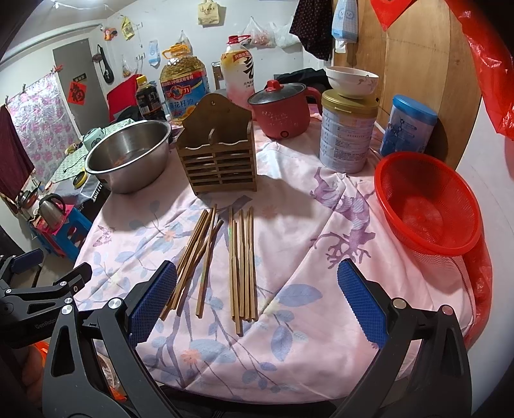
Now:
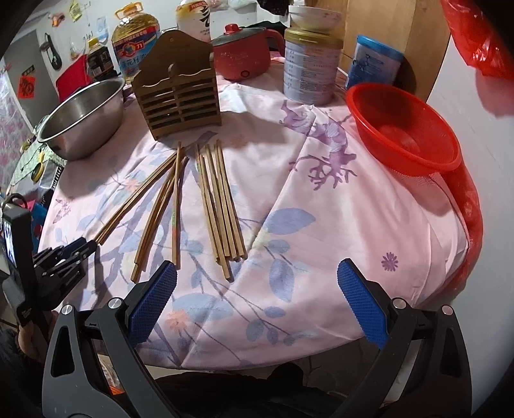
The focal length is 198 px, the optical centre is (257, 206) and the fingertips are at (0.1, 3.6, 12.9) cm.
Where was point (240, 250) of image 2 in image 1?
[253, 313]
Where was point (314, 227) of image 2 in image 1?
[318, 303]
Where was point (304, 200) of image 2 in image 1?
[316, 278]
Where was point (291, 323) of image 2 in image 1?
[279, 377]
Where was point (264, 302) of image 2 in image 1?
[262, 357]
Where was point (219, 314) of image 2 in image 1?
[224, 359]
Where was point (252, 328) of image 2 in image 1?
[248, 374]
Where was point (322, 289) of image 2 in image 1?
[311, 356]
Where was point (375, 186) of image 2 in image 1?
[386, 268]
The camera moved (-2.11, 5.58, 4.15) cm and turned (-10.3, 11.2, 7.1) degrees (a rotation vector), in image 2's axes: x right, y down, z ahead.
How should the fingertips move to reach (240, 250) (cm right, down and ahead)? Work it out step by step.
In image 1: (253, 313)
Lens distortion: too large to triangulate
Depth ≈ 22.5 cm
Right of the camera ≈ -2.0 cm
Down from the camera ≈ 5.2 cm
Offset = (right, down, depth) - fingertips = (-2.0, 5.2, 22.5) - (0.1, 3.6, 12.9) = (-2.1, 1.6, 9.6) cm
Would the fingertips close on that exact spot? no
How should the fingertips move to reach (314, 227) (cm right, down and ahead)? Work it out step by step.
In image 1: (318, 303)
Lens distortion: too large to triangulate
Depth ≈ 24.3 cm
Right of the camera ≈ 7.2 cm
Down from the camera ≈ 2.7 cm
Offset = (right, down, depth) - fingertips = (7.2, 2.7, 24.3) - (0.1, 3.6, 12.9) = (7.1, -0.9, 11.4) cm
Would the fingertips close on that exact spot? no
